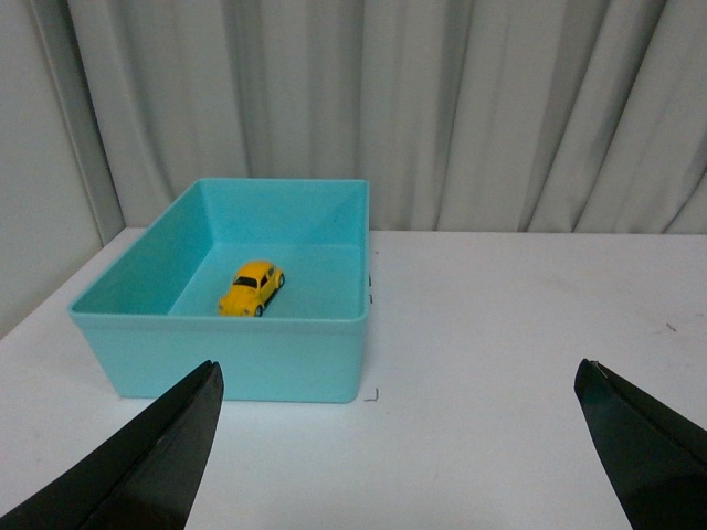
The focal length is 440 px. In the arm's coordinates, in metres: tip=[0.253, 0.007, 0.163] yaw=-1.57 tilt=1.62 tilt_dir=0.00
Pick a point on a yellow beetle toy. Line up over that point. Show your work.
Yellow beetle toy: at (253, 289)
Going straight down, the gripper lands: below the picture
Offset right in the picture ≈ -0.114 m
Offset up in the picture ≈ 0.347 m
Picture right, in the arm's axes = (cos(yaw), sin(yaw)) = (cos(-1.57), sin(-1.57)) = (0.001, -1.000)
Picture up, in the arm's axes = (-sin(yaw), cos(yaw)) = (1.000, 0.001)
Move = offset right · picture right + offset up · picture up = -0.114 · (0.001, -1.000) + 0.347 · (1.000, 0.001) = (0.347, 0.114) m
New position = tip + move = (0.253, 0.007) + (0.347, 0.114) = (0.600, 0.121) m
Length of the move = √(0.347² + 0.114²) = 0.365 m
Already lined up (within 0.02 m)? 0.365 ≥ 0.02, so no
